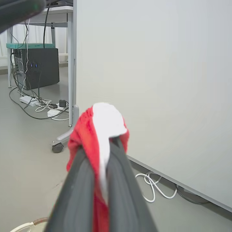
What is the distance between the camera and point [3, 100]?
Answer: Approximately 147 cm.
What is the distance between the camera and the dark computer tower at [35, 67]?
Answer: Approximately 176 cm.
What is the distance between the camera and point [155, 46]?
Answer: Approximately 59 cm.
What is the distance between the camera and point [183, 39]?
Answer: Approximately 53 cm.
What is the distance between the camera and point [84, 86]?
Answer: Approximately 85 cm.
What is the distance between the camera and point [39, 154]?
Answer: Approximately 86 cm.
